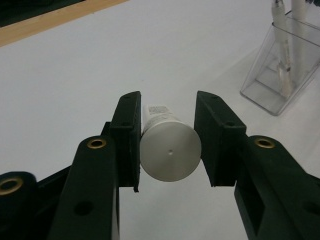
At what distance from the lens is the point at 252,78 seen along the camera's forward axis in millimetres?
325

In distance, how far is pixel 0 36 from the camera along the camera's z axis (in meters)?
0.393

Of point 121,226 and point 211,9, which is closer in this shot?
point 121,226

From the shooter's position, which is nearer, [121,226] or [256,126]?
[121,226]

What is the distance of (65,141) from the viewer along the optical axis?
0.812 ft

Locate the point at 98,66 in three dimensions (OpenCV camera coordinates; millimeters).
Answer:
(-95, -82, 331)

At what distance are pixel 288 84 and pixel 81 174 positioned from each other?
264 mm

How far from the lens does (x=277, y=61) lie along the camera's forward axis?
245 millimetres

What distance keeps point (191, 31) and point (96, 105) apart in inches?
9.35

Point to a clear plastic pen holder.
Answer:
[292,64]

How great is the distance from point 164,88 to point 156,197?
154 mm

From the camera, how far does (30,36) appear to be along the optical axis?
1.269ft

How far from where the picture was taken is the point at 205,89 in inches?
12.23

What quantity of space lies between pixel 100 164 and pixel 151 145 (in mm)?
29

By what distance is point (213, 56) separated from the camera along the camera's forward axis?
361 millimetres

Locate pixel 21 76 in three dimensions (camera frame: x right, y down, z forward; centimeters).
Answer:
(-20.3, -6.4, 31.0)

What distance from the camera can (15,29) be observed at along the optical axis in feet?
1.344

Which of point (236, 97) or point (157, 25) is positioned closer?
point (236, 97)

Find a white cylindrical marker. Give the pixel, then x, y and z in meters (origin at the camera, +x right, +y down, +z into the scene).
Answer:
(170, 148), at (0.004, 0.012, 0.090)
